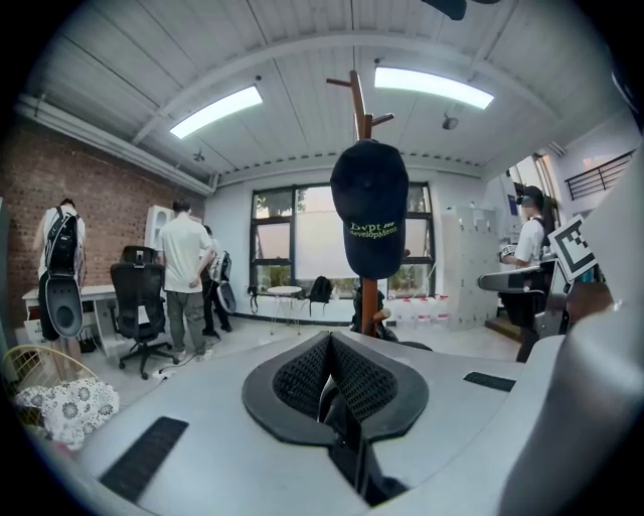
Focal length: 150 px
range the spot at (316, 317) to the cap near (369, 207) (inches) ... 92.7
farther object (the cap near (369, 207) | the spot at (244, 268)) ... spot at (244, 268)
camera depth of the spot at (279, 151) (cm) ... 213.4
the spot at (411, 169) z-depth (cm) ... 222.6
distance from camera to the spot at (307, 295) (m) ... 2.624
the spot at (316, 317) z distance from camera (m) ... 2.350
